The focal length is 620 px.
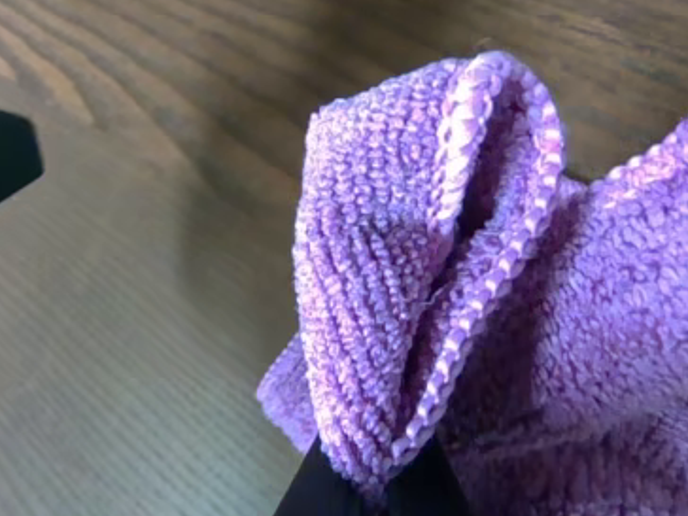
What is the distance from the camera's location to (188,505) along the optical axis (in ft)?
0.67

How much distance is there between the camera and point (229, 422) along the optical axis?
0.664 ft

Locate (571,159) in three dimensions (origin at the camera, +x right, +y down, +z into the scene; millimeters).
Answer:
(65, -28, 169)

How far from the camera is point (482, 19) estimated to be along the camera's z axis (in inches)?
7.43

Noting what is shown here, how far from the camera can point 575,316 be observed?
9.3 centimetres

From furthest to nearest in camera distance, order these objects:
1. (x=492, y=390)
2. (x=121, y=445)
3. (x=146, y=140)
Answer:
(x=146, y=140)
(x=121, y=445)
(x=492, y=390)

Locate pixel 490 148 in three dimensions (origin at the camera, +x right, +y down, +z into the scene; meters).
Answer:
(0.021, -0.016, 0.087)

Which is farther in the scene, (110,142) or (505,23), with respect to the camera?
(110,142)

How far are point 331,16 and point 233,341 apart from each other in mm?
118

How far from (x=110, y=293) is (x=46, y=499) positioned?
3.04 inches

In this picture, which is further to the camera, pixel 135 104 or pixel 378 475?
pixel 135 104

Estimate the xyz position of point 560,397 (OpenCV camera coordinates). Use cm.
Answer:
(3.4, 2.1, 9.4)

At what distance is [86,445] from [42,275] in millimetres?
72

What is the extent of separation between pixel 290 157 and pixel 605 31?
10.7 cm

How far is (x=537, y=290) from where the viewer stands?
0.10 m

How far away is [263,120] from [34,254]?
0.378 ft

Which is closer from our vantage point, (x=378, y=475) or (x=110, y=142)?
(x=378, y=475)

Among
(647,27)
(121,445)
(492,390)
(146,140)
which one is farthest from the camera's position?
(146,140)

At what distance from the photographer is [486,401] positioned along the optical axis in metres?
0.10

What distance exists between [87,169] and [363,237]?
7.97 inches

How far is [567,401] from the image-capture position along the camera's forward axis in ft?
0.31

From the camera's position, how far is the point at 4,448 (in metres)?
0.24

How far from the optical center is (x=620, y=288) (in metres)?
0.09
